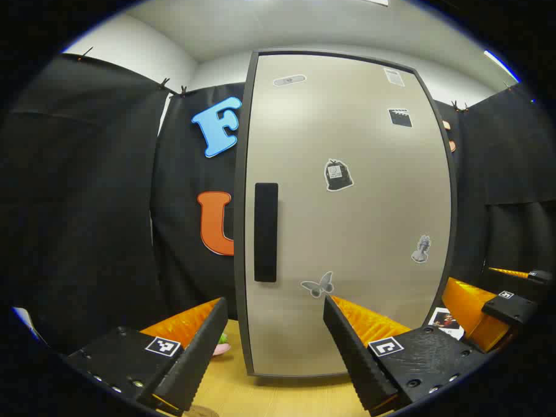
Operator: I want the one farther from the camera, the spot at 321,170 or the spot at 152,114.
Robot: The spot at 152,114.
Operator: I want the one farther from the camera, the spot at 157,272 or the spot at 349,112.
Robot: The spot at 157,272.
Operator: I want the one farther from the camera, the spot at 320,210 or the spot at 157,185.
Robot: The spot at 157,185.
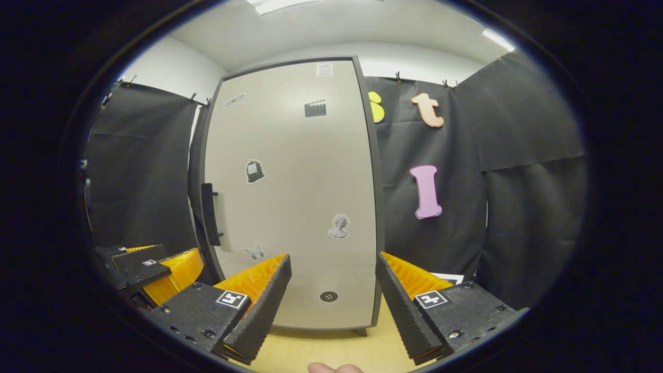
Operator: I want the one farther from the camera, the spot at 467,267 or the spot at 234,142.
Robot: The spot at 467,267.
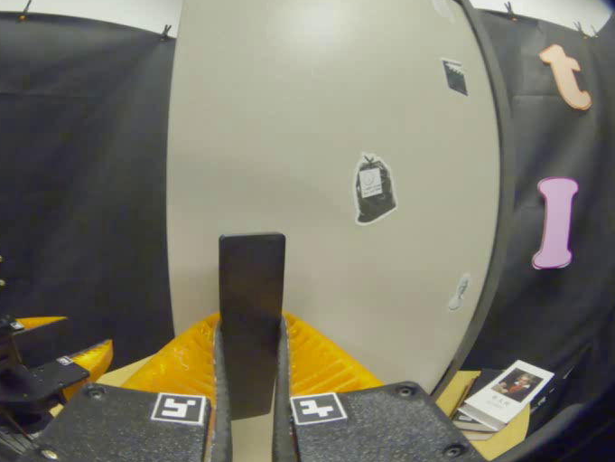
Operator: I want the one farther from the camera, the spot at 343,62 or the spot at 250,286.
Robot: The spot at 343,62.
